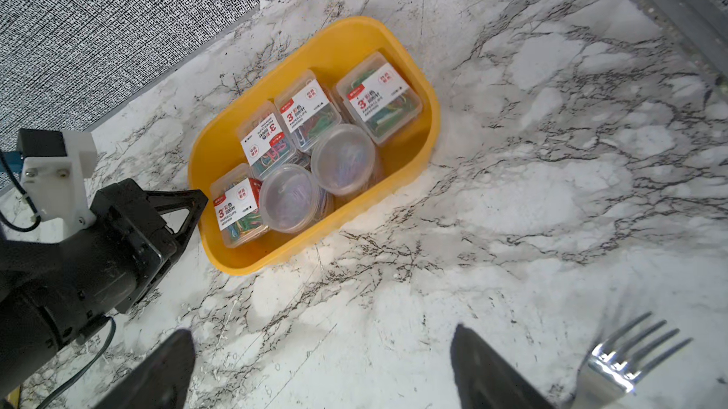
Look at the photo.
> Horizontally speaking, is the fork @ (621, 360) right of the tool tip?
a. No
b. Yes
b.
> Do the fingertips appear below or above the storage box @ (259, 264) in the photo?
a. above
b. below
b.
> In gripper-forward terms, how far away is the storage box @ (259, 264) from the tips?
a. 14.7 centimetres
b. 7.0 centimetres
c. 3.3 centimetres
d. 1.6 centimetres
a.
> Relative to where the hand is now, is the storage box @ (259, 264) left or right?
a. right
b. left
b.
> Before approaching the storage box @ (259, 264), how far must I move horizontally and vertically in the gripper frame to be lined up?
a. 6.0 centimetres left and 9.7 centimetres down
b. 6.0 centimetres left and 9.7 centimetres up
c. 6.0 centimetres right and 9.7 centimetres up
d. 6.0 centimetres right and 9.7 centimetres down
a.
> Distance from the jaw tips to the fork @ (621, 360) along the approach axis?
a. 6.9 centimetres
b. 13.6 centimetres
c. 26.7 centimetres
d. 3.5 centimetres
a.
